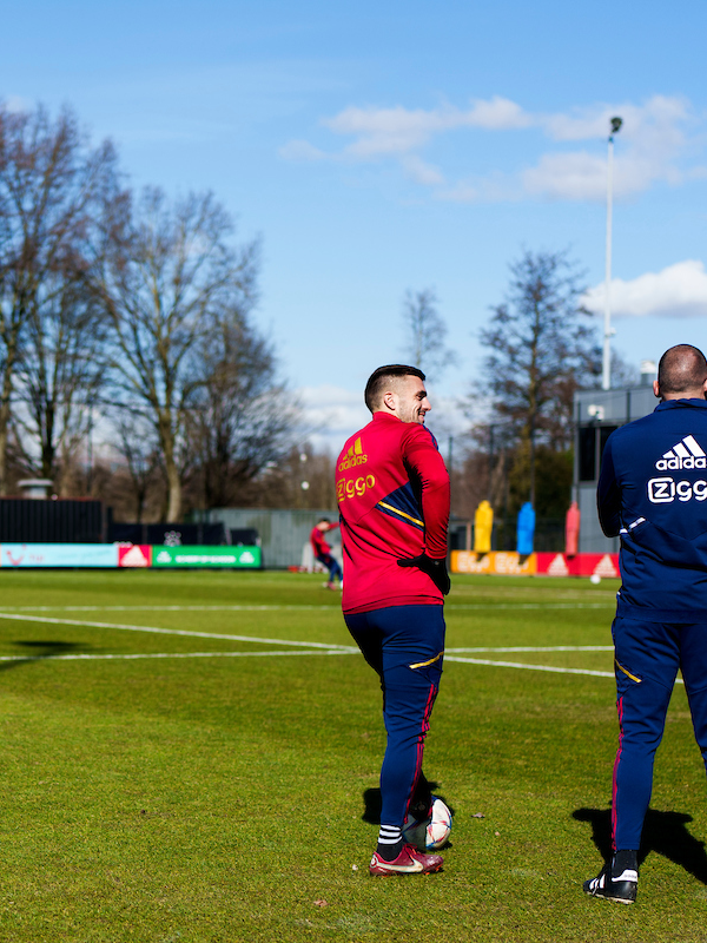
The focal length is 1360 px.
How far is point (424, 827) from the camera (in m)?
5.215
